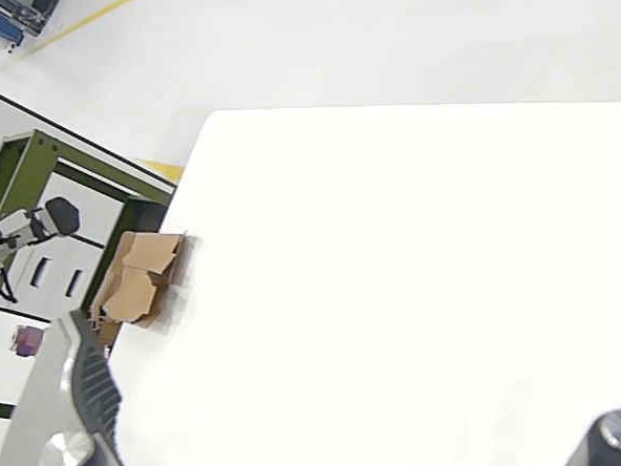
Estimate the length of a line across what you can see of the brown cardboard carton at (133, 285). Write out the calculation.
Actual size: about 14.4 cm
Edges: (121, 321), (151, 233)
Size in the image = sqrt((151 - 121)^2 + (321 - 233)^2) = 93 px
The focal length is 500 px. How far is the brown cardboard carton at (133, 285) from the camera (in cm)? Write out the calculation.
Depth = focal length * actual size / size in the image = 500 * 14.4 / 93 = 77.4 cm
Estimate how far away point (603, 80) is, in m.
1.081
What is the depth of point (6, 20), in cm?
474.3
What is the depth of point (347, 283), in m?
0.507
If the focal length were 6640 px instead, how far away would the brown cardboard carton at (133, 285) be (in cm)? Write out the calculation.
Depth = focal length * actual size / size in the image = 6640 * 14.4 / 93 = 1028.1 cm
